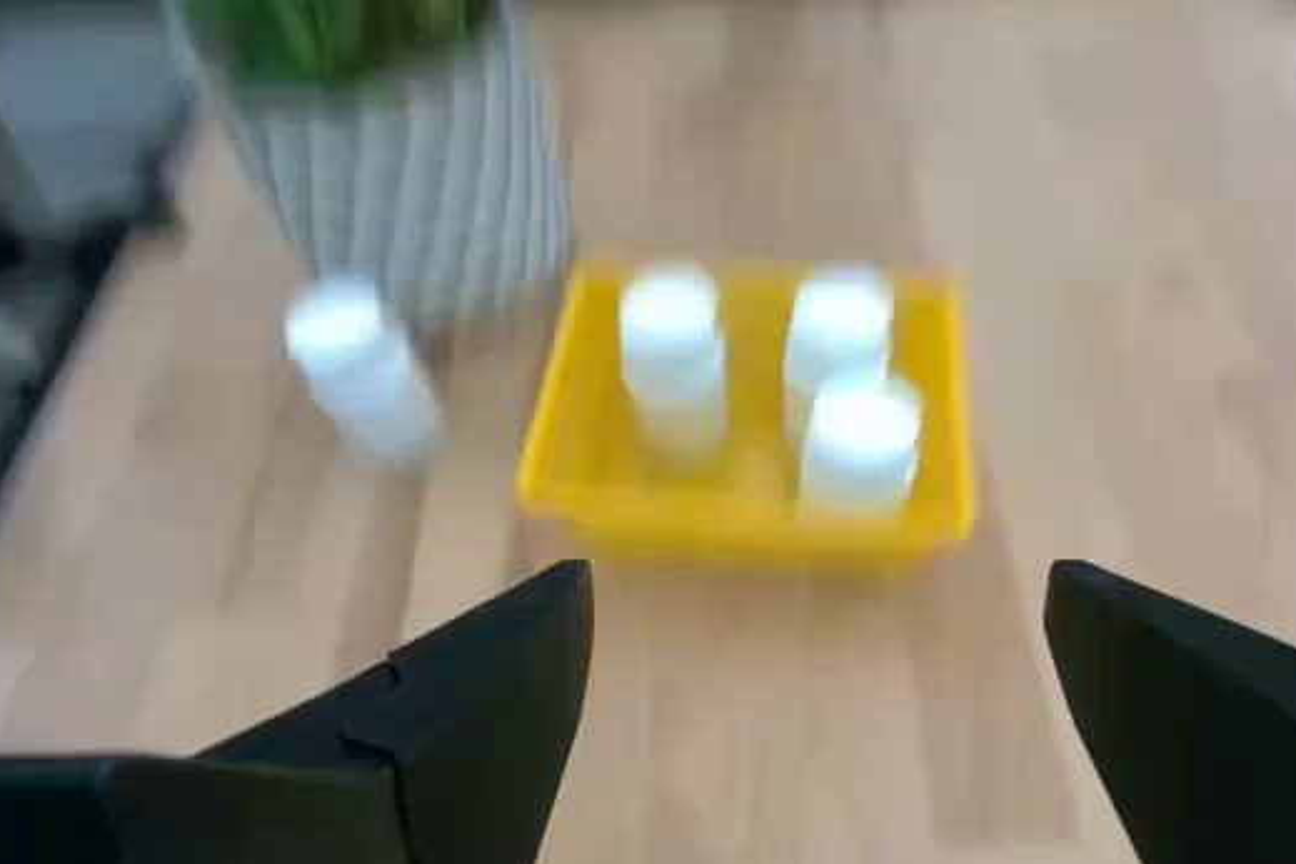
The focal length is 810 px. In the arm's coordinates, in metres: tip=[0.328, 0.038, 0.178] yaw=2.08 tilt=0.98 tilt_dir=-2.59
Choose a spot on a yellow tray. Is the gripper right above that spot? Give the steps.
Yellow tray: pixel (715, 513)
Going straight down, the gripper lands at: (804, 846)
Offset right in the picture ≈ -0.026 m
Offset up in the picture ≈ 0.091 m
Picture right, in the arm's axes = (cos(yaw), sin(yaw)) = (cos(2.08), sin(2.08)) = (-0.487, 0.873)
Picture up, in the arm's axes = (-sin(yaw), cos(yaw)) = (-0.873, -0.487)
Move = offset right × picture right + offset up × picture up = -0.026 × (-0.487, 0.873) + 0.091 × (-0.873, -0.487) = (-0.067, -0.067) m
Goal = tip + move = (0.328, 0.038) + (-0.067, -0.067) = (0.261, -0.029) m
Length of the move = √((-0.067)² + (-0.067)²) = 0.095 m
Lined up (within 0.02 m)? 0.095 ≥ 0.02, so no
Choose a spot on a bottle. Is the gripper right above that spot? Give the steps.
Bottle: pixel (348, 345)
Going straight down, the gripper lands at: (804, 846)
Offset right in the picture ≈ -0.157 m
Offset up in the picture ≈ 0.150 m
Picture right, in the arm's axes = (cos(yaw), sin(yaw)) = (cos(2.08), sin(2.08)) = (-0.487, 0.873)
Picture up, in the arm's axes = (-sin(yaw), cos(yaw)) = (-0.873, -0.487)
Move = offset right × picture right + offset up × picture up = -0.157 × (-0.487, 0.873) + 0.150 × (-0.873, -0.487) = (-0.054, -0.210) m
Goal = tip + move = (0.328, 0.038) + (-0.054, -0.210) = (0.274, -0.172) m
Length of the move = √((-0.054)² + (-0.210)²) = 0.217 m
Lined up (within 0.02 m)? 0.217 ≥ 0.02, so no
